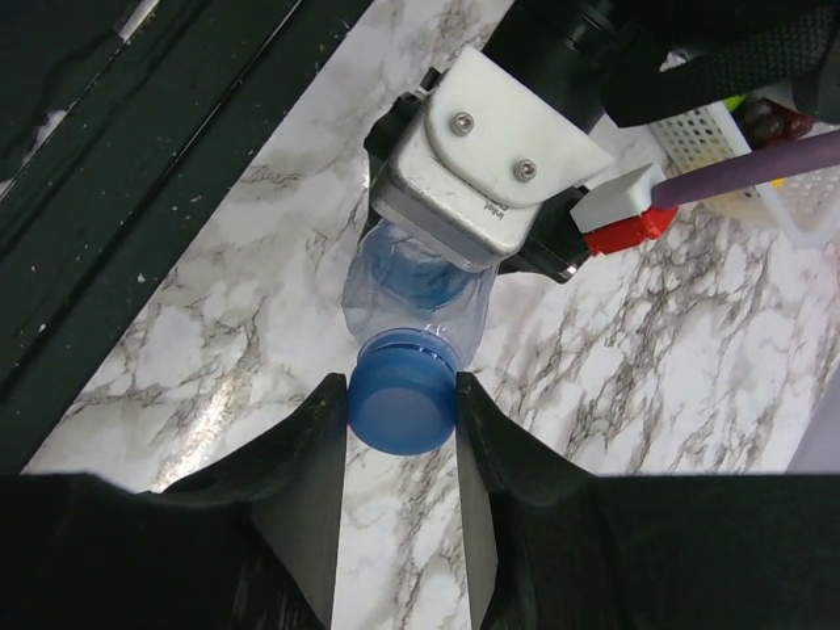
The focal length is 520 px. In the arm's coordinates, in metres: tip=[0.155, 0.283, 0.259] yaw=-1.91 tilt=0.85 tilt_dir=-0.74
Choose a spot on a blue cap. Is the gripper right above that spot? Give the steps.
Blue cap: pixel (400, 397)
Where the gripper would land: (402, 385)
Gap right in the picture ≈ -0.004 m
Gap up in the picture ≈ -0.001 m
Picture right, in the arm's axes = (cos(yaw), sin(yaw)) = (cos(-1.91), sin(-1.91)) = (-0.333, -0.943)
Picture up, in the arm's axes = (-sin(yaw), cos(yaw)) = (0.943, -0.333)
Move = gap right · picture right + gap up · picture up = -0.004 · (-0.333, -0.943) + (-0.001) · (0.943, -0.333) = (0.000, 0.004) m
Target = tip + move = (0.155, 0.283) + (0.000, 0.004) = (0.155, 0.287) m
Length of the move = √(0.000² + 0.004²) = 0.004 m
Lined up (within 0.02 m)? 0.004 < 0.02, so yes
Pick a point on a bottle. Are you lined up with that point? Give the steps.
Bottle: pixel (415, 309)
Where the gripper would land: (402, 385)
Gap right in the picture ≈ 0.019 m
Gap up in the picture ≈ 0.018 m
Picture right, in the arm's axes = (cos(yaw), sin(yaw)) = (cos(-1.91), sin(-1.91)) = (-0.333, -0.943)
Picture up, in the arm's axes = (-sin(yaw), cos(yaw)) = (0.943, -0.333)
Move = gap right · picture right + gap up · picture up = 0.019 · (-0.333, -0.943) + 0.018 · (0.943, -0.333) = (0.011, -0.024) m
Target = tip + move = (0.155, 0.283) + (0.011, -0.024) = (0.166, 0.259) m
Length of the move = √(0.011² + (-0.024)²) = 0.026 m
Lined up (within 0.02 m)? 0.026 ≥ 0.02, so no
